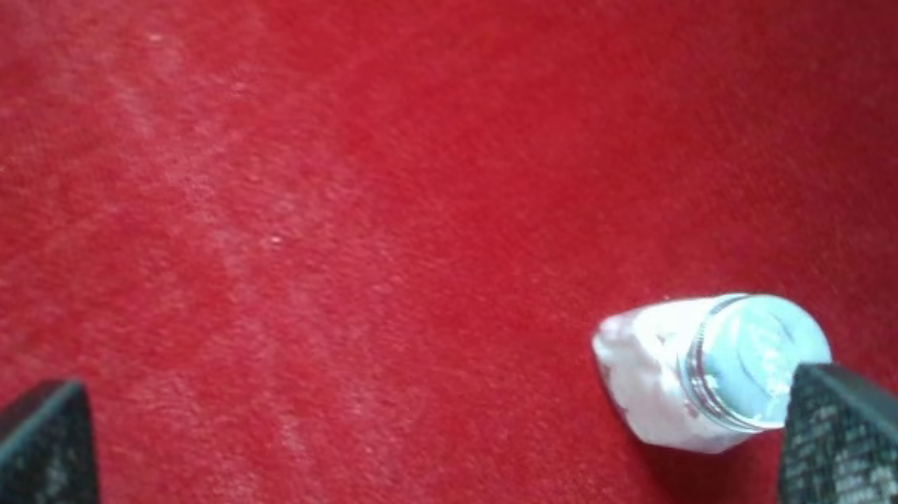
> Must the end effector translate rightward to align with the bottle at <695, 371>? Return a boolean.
True
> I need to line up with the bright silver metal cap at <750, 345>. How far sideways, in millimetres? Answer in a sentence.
Laterally, the bright silver metal cap at <750, 345> lies away from the gripper tips by 78 millimetres to the right.
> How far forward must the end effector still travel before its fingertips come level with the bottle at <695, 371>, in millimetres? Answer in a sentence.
For the fingertips to be even with the bottle at <695, 371>, the arm must advance 87 millimetres.
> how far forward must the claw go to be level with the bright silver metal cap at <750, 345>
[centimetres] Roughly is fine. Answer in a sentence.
For the fingertips to be even with the bright silver metal cap at <750, 345>, the arm must advance 9 centimetres.
